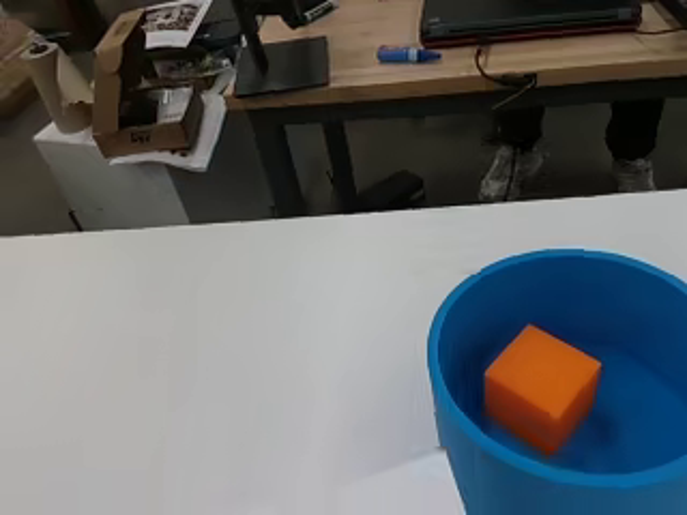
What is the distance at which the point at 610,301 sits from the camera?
0.42 meters

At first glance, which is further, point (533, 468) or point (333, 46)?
point (333, 46)

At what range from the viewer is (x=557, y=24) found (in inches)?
43.15

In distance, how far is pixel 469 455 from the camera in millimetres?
349

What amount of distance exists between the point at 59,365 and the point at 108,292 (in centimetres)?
8.6

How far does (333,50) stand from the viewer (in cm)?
122.7

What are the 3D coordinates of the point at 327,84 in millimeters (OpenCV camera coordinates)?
(-33, -296, 1117)

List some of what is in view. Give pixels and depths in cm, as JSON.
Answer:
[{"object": "round blue bowl", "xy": [462, 355], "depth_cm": 43.6}, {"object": "orange cube", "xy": [542, 385], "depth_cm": 40.6}]

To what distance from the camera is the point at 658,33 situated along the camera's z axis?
1055 mm

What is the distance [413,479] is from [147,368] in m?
0.35

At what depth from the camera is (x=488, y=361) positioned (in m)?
0.46

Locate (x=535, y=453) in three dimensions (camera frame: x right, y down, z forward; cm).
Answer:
(12.4, 12.9, 43.1)

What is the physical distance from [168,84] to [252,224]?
40.89 inches

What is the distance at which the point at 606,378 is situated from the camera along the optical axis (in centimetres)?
44.8

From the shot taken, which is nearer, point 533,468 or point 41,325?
point 533,468

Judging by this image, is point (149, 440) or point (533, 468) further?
point (149, 440)

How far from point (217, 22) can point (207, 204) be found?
0.49 meters

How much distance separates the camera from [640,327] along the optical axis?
0.42 metres
